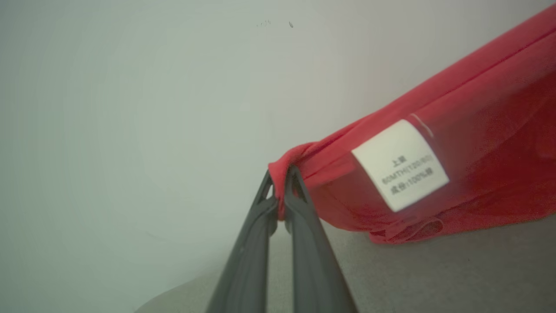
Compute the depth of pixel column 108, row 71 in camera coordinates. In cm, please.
32.9
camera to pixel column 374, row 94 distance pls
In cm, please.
34.9
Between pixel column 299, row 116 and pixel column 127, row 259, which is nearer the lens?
pixel column 299, row 116
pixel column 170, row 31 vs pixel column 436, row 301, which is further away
pixel column 170, row 31
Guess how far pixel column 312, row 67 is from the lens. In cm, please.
33.3
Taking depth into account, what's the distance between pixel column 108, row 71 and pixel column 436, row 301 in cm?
50.3
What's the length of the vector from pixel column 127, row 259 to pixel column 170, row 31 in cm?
45.4
